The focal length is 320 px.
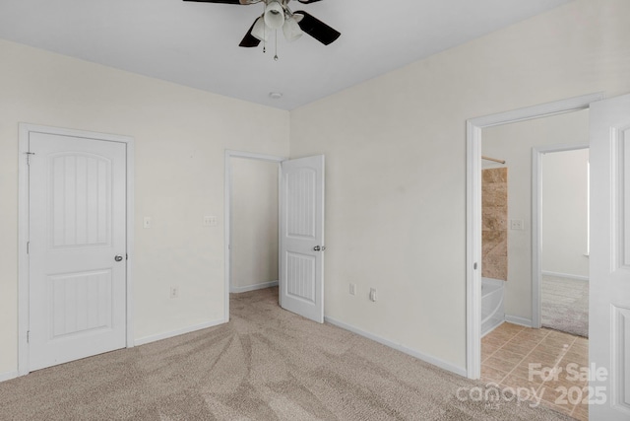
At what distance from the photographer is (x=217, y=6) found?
6.97 feet

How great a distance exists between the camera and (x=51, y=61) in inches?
110

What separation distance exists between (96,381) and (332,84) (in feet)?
11.5

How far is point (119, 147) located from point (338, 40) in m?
2.30

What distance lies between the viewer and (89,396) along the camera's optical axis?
2348 millimetres

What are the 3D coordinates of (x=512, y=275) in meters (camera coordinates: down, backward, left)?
(0.79, -3.89, -2.41)

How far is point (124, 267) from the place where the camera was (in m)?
3.17

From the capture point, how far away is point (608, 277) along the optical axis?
1.92 metres

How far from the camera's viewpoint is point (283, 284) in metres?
4.40

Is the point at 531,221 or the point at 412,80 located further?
the point at 531,221

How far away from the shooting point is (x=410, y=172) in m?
3.04

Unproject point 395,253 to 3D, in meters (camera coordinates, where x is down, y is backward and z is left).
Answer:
(0.43, -3.18, -0.80)

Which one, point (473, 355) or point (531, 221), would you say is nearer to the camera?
point (473, 355)

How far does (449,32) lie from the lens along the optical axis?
246 centimetres

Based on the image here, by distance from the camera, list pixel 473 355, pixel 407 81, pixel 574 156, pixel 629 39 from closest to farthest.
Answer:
1. pixel 629 39
2. pixel 473 355
3. pixel 407 81
4. pixel 574 156

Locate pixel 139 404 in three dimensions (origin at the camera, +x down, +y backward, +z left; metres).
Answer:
(1.37, -2.25, 1.24)

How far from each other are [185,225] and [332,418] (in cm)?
245

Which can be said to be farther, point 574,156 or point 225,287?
point 574,156

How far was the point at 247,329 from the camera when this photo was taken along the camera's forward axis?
362cm

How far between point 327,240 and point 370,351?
1.35 metres

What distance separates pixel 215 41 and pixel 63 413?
9.56 ft

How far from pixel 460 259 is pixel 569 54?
5.34ft

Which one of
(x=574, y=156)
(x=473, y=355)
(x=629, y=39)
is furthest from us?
(x=574, y=156)
